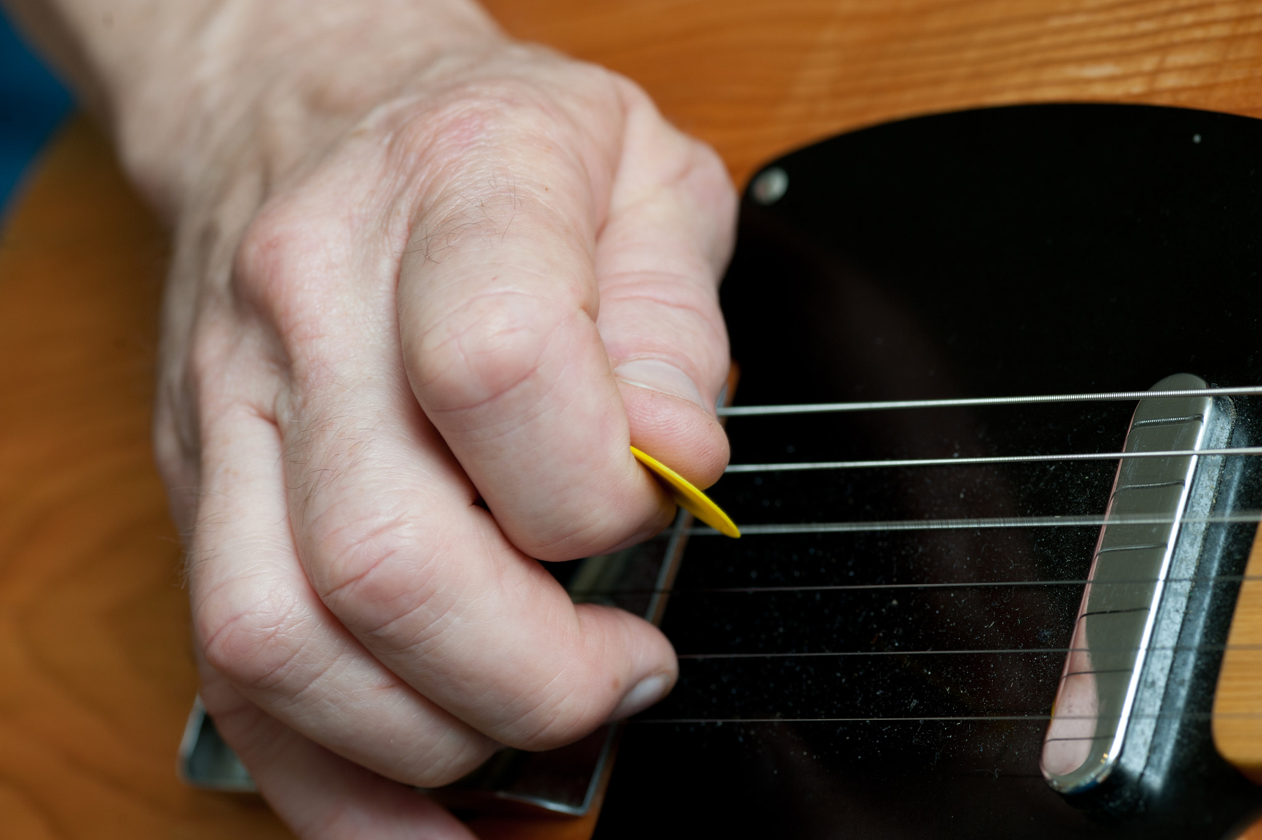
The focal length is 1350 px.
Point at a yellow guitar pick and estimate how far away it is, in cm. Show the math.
Pixel: (689, 496)
Endpoints: (631, 447), (737, 536)
Apparent span = √((737 - 631)² + (536 - 447)²) = 138 px
Real span ≈ 1.8 cm
Distance = focal length · real span / apparent span = 1350 · 1.8 / 138 = 17.6 cm
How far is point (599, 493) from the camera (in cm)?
16.5
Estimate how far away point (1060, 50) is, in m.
0.22
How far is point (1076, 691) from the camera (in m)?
0.16
